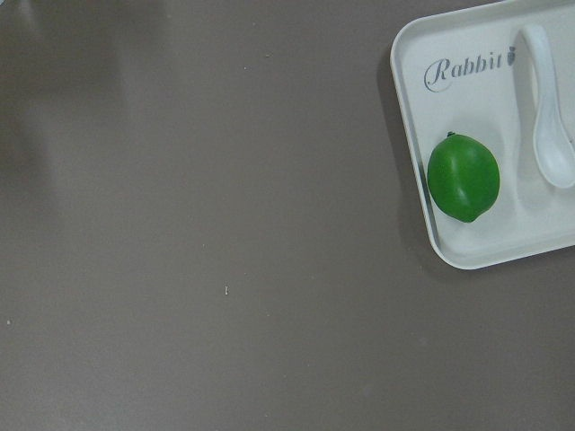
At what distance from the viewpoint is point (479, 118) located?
37.1 centimetres

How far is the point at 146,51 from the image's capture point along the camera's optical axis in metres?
0.361

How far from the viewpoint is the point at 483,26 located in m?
0.371

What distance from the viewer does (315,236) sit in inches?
14.47

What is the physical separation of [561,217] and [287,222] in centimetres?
24.5

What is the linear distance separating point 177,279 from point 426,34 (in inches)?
12.06

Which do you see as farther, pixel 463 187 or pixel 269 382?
pixel 269 382

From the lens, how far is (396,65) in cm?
36.4

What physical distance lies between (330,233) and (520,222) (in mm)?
171

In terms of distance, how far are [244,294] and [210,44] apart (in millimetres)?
220

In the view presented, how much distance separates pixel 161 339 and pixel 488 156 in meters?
0.310

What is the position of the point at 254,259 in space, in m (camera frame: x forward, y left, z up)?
(0.365, 0.029, -0.036)

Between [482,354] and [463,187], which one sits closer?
[463,187]

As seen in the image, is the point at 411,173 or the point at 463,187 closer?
the point at 463,187

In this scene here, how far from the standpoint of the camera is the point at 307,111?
36.7cm

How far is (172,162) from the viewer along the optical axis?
1.190 feet

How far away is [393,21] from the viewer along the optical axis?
36.9 centimetres

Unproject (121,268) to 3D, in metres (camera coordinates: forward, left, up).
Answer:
(0.361, 0.143, -0.043)

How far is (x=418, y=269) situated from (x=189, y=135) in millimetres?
233

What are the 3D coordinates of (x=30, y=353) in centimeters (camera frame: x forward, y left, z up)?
(35.8, 22.2, -11.7)

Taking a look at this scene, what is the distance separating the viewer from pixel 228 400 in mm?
364
